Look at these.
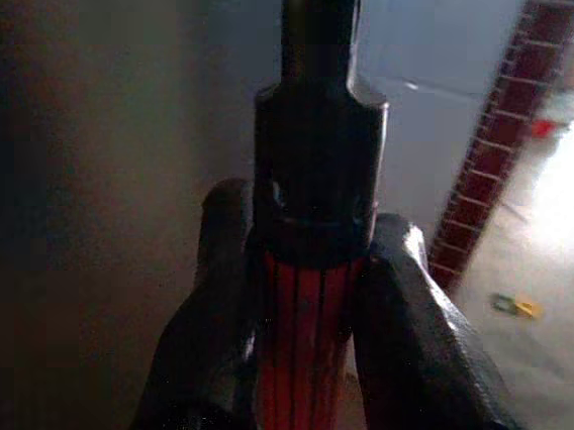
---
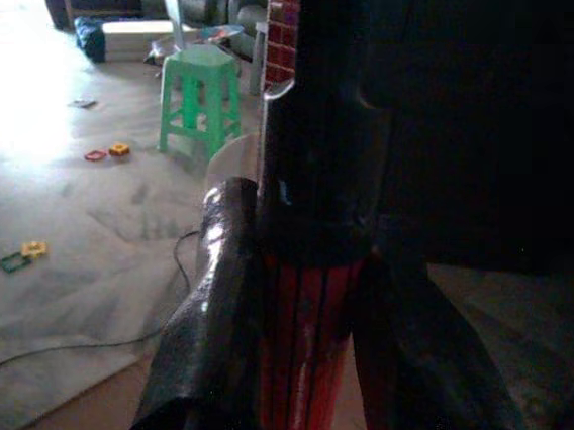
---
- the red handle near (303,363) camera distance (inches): 3.4
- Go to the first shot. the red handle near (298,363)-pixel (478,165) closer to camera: red handle near (298,363)
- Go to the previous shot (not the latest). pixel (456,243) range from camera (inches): 28.5
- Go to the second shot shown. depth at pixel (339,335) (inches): 3.4
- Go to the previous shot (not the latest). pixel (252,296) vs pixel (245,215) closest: pixel (252,296)
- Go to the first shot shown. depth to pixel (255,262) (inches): 3.1
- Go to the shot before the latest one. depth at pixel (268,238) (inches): 3.0
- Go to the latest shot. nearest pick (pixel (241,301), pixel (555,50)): pixel (241,301)
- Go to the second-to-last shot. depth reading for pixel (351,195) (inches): 2.7
